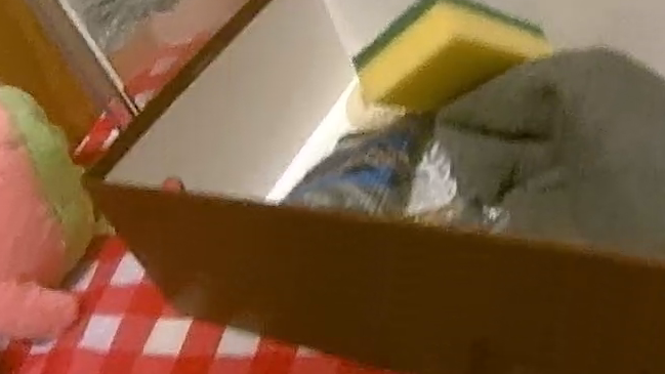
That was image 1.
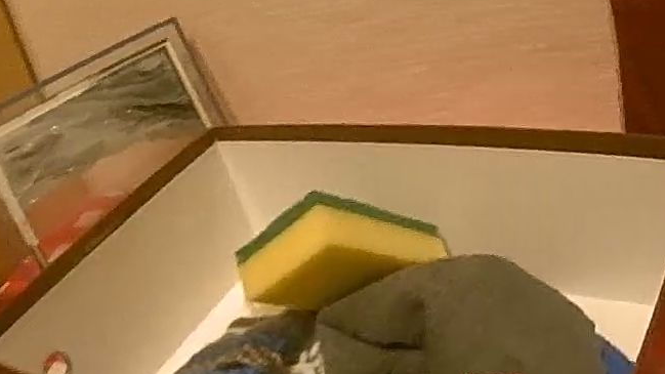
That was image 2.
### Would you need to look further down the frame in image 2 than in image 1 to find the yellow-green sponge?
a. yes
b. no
a

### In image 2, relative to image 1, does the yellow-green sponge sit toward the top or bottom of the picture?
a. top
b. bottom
b

